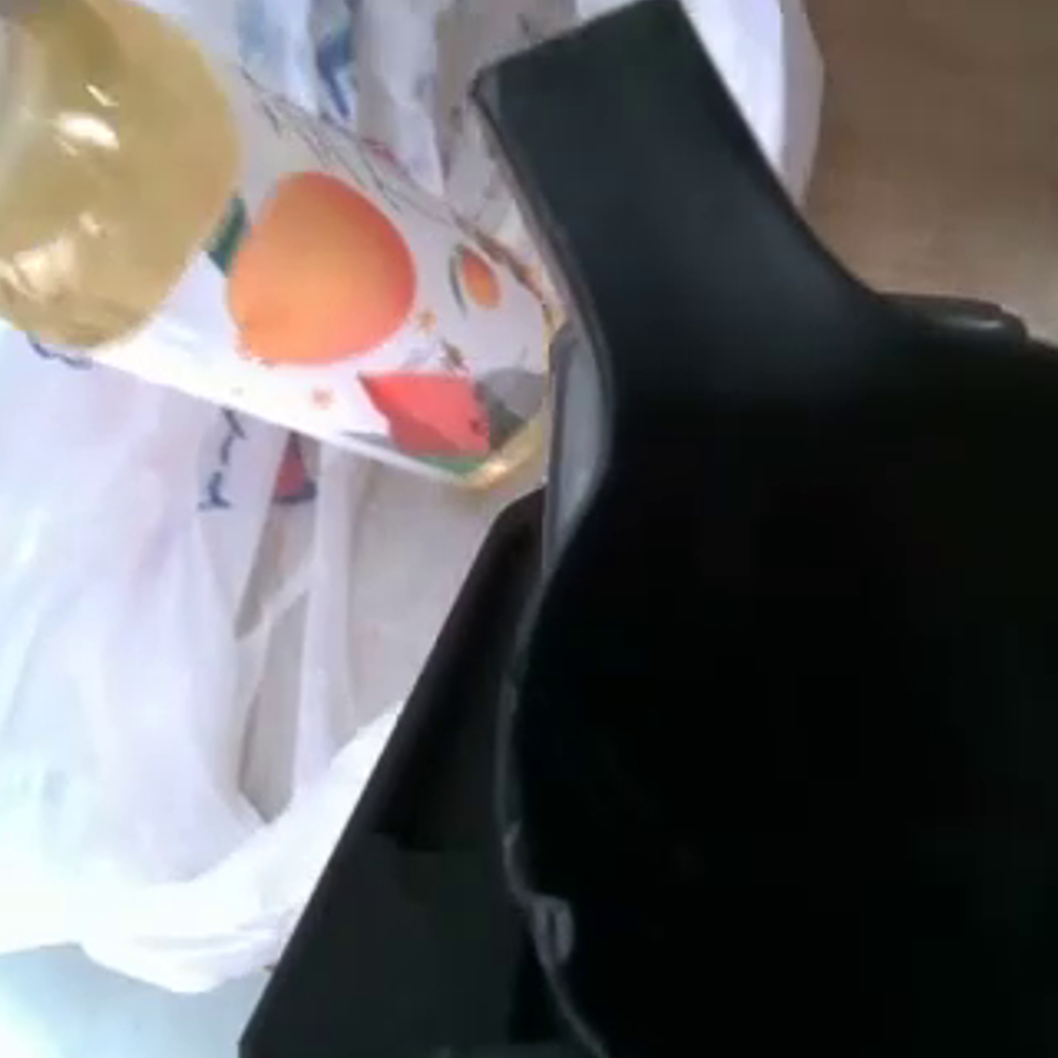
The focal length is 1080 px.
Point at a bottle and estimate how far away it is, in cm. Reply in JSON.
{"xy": [209, 246], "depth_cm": 19.3}
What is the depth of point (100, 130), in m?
0.180
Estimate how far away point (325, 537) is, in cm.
32.1
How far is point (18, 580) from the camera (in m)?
0.278
